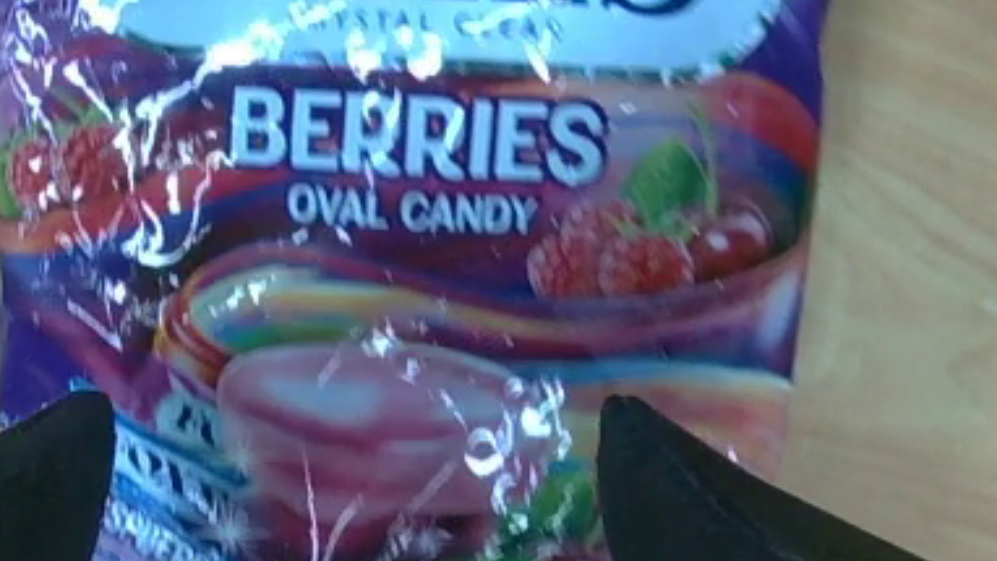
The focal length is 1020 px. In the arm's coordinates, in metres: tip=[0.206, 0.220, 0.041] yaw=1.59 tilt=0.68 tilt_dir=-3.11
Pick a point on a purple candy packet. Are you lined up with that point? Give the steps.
Purple candy packet: at (405, 22)
Where the gripper would land, going straight down: (352, 410)
Gap right in the image ≈ 0.008 m
Gap up in the image ≈ 0.057 m
Image right, in the arm's axes = (cos(yaw), sin(yaw)) = (cos(1.59), sin(1.59)) = (-0.019, 1.000)
Image up, in the arm's axes = (-sin(yaw), cos(yaw)) = (-1.000, -0.019)
Move = gap right × image right + gap up × image up = 0.008 × (-0.019, 1.000) + 0.057 × (-1.000, -0.019) = (-0.057, 0.007) m
Target = tip + move = (0.206, 0.220) + (-0.057, 0.007) = (0.149, 0.227) m
Distance to move = √((-0.057)² + 0.007²) = 0.057 m
Lined up (within 0.02 m)? 0.057 ≥ 0.02, so no
